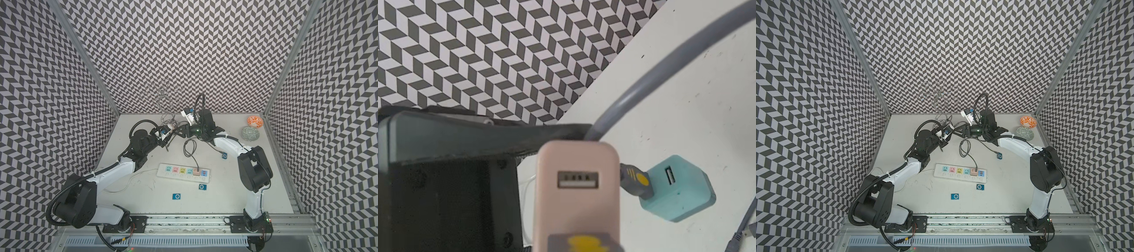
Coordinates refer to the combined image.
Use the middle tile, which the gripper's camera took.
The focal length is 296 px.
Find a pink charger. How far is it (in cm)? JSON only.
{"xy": [574, 192], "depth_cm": 9.2}
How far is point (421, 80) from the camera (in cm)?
59.9
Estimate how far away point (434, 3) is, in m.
0.539
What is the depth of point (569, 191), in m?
0.092
